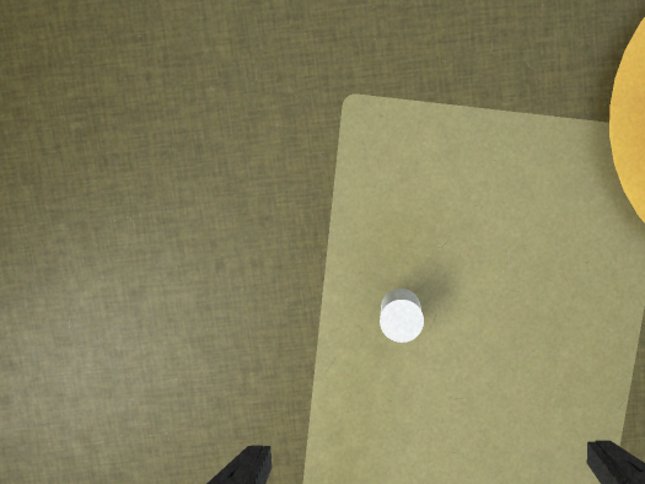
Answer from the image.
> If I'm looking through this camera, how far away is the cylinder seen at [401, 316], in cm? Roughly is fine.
34 centimeters
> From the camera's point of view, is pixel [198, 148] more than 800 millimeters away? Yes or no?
no
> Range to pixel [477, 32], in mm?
351 millimeters
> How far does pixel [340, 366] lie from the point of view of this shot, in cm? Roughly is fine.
39 centimeters
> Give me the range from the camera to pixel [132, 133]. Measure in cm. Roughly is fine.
39 centimeters
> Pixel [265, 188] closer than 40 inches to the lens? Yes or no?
yes
